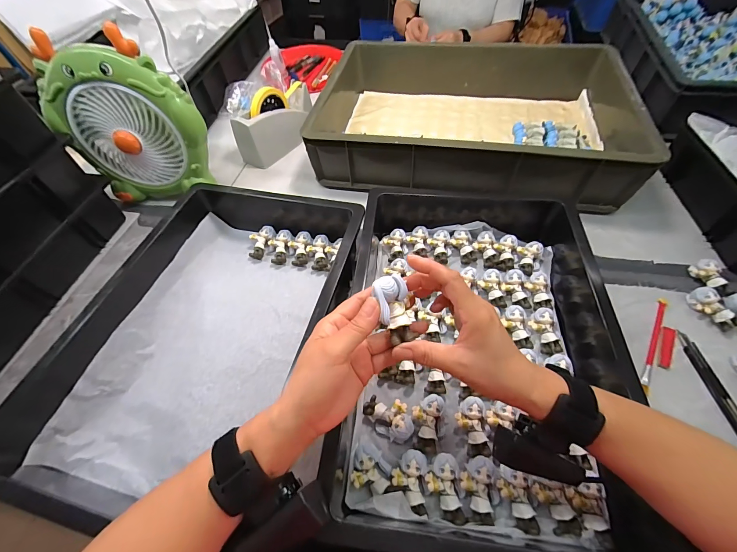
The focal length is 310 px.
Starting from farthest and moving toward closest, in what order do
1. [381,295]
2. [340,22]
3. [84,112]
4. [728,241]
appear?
1. [340,22]
2. [84,112]
3. [728,241]
4. [381,295]

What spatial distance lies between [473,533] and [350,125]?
0.773 meters

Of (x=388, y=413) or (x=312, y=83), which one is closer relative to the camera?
(x=388, y=413)

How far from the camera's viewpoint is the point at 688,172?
0.533m

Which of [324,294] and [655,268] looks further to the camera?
[655,268]

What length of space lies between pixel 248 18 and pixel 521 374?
43.37 inches

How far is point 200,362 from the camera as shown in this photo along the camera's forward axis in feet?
1.399

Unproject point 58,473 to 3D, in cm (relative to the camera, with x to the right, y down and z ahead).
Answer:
(-36.4, 23.2, 36.9)

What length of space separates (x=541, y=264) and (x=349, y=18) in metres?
2.083

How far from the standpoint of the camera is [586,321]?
16.89 inches

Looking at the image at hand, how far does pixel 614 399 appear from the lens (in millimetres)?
263

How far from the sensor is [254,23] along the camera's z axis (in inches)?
35.85

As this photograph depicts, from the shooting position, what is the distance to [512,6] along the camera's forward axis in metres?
0.927

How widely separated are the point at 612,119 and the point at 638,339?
0.456 metres

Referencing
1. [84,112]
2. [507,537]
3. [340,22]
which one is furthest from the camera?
[340,22]

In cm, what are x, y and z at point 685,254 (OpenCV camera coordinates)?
(50.3, -3.4, 49.8)

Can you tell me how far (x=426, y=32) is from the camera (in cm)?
88.7

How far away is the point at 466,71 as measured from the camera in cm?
74.8

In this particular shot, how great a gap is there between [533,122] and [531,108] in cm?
9.3

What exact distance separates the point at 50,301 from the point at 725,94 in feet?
4.036

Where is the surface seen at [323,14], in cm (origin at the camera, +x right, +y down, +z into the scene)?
(-26.9, -157.0, 187.9)

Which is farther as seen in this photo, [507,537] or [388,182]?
[388,182]

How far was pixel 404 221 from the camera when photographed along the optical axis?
560 millimetres
